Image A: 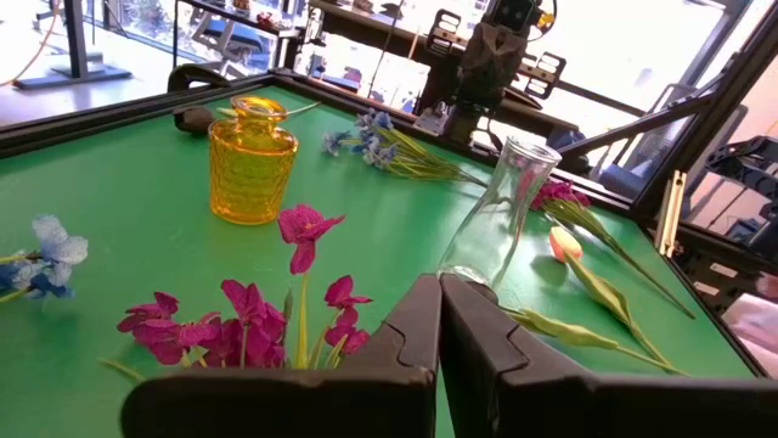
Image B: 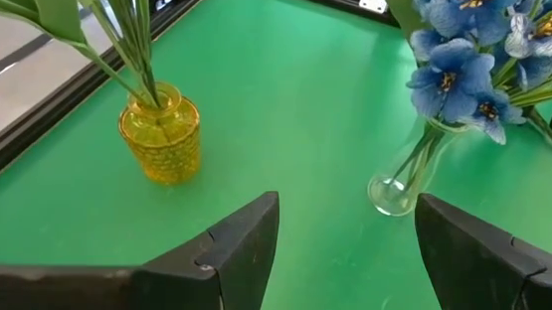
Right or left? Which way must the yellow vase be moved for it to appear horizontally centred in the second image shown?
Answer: right
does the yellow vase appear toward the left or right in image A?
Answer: left
